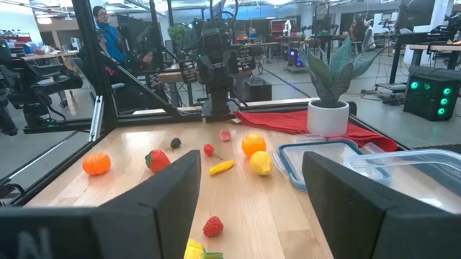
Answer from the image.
What lateral offset separates the small yellow banana located at column 226, row 165 from the gripper's fingertips? (in centimetres)
1.8 to the left
In the direction the gripper is pointing, how far off is the small yellow banana located at column 226, row 165? (in centimetres) Digits only.
32.2
How far forward is the yellow lemon located at column 261, row 162, measured from the fingertips along where the gripper points? (in centimetres) Digits only.
28.4
Which way should the end effector shift to line up with the yellow lemon located at column 261, row 162, left or right?
right
